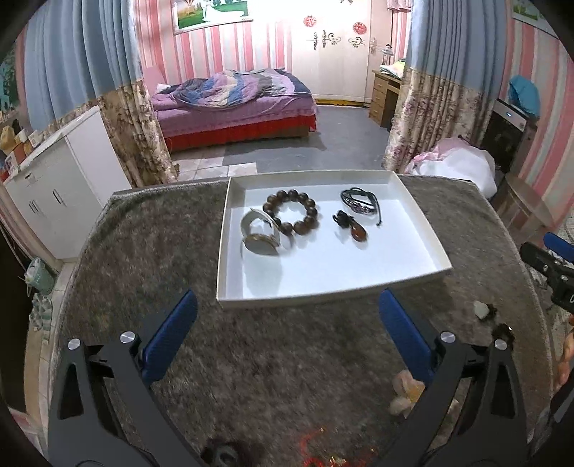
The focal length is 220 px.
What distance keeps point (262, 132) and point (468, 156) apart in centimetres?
181.0

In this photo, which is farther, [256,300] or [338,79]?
[338,79]

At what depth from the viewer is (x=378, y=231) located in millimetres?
347

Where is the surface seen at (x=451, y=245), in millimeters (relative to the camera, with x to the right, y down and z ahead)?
(305, 30, 326)

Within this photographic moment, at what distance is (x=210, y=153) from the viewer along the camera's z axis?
6.657ft

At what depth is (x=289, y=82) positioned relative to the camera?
2.054m

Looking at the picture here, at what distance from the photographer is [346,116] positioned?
273.1cm

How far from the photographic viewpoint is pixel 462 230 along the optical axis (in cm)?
35.0

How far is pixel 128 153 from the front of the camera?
1.150 metres

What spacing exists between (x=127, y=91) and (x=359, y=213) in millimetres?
1467

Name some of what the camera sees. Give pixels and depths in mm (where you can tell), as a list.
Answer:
- jade pendant (482,309)
- bed (233,103): 1758 mm
- white bangle (258,233)
- pale bead bracelet (403,393)
- black cord bracelet (361,202)
- white cabinet (64,186)

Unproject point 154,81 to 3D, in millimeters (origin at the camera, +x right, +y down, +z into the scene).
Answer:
(-2152, -2395, 2534)

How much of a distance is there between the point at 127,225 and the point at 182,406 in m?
0.345

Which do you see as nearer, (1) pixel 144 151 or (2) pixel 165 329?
(2) pixel 165 329

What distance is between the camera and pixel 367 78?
9.120 feet

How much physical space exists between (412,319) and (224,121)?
2.180 metres

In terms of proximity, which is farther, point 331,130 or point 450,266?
point 331,130

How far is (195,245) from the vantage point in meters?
0.330
